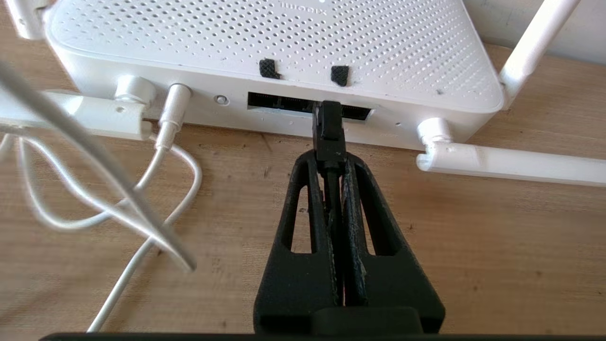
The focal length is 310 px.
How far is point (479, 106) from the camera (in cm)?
13.7
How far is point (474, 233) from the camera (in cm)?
14.4
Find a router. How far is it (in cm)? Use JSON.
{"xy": [268, 56], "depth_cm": 12.9}
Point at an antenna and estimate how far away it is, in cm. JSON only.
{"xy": [539, 33], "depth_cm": 14.1}
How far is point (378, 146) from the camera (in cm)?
15.8
